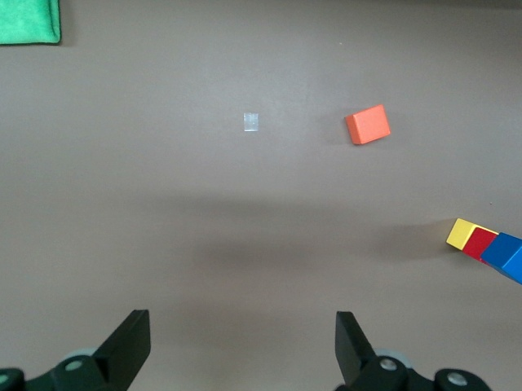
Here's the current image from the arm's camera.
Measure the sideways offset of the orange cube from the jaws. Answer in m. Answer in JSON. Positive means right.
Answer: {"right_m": 0.176}
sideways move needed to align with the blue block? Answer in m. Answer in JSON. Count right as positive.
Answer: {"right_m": 0.348}
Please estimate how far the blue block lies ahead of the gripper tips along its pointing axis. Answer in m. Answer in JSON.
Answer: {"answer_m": 0.276}
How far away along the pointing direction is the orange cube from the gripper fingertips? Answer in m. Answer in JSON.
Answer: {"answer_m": 0.347}
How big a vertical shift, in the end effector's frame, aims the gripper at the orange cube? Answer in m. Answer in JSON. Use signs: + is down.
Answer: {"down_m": -0.148}
